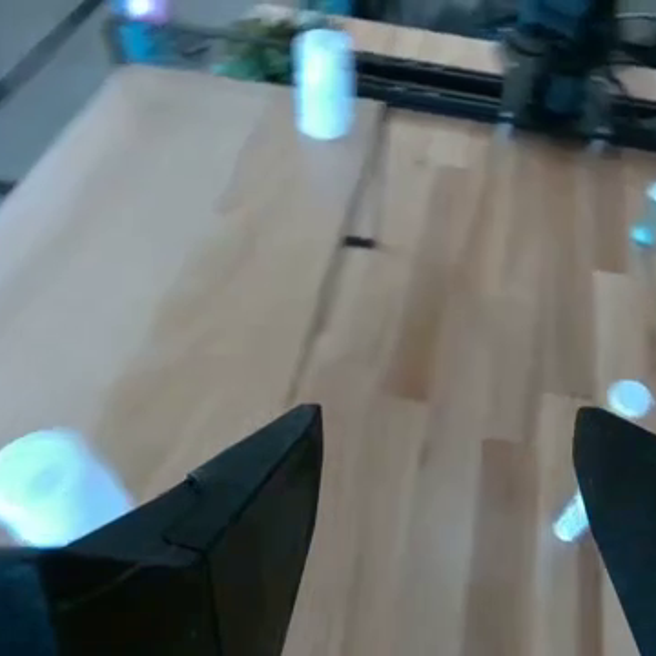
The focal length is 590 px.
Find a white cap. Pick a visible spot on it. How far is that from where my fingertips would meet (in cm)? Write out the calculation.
Where the fingertips would meet: pixel (461, 436), depth ≈ 11.0 cm
White cap: pixel (631, 399), depth ≈ 39.7 cm
Ahead = object depth - fingertip depth = 39.7 - 11.0 = 28.7 cm
Right of the fingertips ≈ 14.1 cm
Down from the fingertips ≈ 2.6 cm
Total distance = √(ahead² + right² + down²) = √(28.7² + 14.1² + 2.6²) = 32.1 cm
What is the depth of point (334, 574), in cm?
37.4
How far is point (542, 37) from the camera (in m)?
0.62
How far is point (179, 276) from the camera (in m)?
0.32
